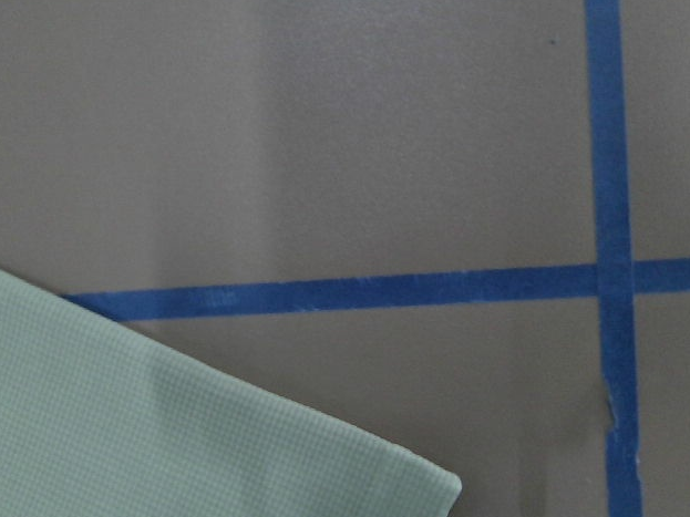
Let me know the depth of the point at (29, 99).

16.9 centimeters

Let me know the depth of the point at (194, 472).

16.4 centimeters

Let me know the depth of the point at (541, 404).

15.6 centimeters

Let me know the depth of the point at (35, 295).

16.8 centimeters

